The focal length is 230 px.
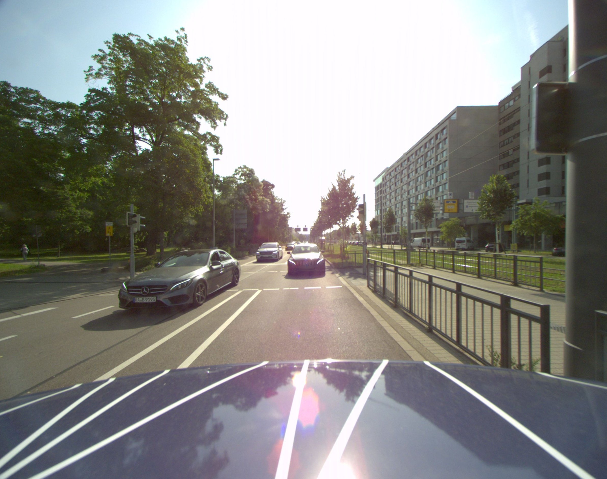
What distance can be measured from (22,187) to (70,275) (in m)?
5.14

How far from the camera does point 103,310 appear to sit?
6471 millimetres

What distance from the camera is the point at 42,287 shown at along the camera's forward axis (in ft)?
32.6

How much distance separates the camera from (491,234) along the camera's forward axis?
55.4 meters

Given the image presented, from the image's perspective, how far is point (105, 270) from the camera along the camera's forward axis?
1391 cm

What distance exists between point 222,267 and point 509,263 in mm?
9052

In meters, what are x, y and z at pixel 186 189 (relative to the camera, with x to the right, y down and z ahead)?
(-8.33, -3.54, 16.77)

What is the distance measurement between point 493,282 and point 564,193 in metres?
53.6

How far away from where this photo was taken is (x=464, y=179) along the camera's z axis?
55.9m

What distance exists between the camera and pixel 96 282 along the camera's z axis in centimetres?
1115

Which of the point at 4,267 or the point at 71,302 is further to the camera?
the point at 4,267

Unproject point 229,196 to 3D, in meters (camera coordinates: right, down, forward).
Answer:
(-10.05, -5.88, 32.27)

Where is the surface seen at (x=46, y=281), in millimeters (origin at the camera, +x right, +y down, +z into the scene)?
(-12265, 2028, 11277)

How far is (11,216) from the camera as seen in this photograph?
3143 cm

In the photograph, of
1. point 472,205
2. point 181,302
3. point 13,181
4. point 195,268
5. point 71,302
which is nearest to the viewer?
point 181,302

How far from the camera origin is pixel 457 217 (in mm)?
44908

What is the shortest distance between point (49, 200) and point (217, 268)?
15.5 m

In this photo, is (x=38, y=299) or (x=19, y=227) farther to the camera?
(x=19, y=227)

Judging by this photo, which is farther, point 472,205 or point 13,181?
point 472,205

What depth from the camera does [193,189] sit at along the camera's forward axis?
15760mm

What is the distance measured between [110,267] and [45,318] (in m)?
13.3

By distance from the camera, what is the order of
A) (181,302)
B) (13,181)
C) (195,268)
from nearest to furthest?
(181,302), (195,268), (13,181)

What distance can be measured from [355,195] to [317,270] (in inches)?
388
